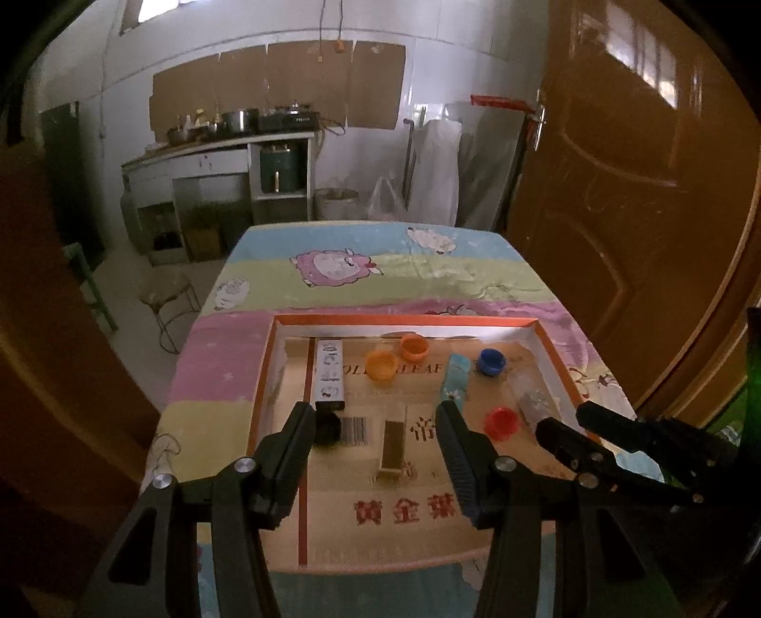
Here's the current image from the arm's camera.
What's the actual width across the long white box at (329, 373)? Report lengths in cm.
approx. 2.7 cm
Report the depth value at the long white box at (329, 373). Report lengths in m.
approx. 0.256 m
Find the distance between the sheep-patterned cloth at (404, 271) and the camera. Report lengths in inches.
approx. 16.5 in
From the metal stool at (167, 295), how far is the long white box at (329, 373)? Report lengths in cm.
approx. 105.6 cm
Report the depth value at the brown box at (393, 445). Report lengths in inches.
approx. 8.1 in
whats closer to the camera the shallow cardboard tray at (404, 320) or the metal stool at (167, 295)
the shallow cardboard tray
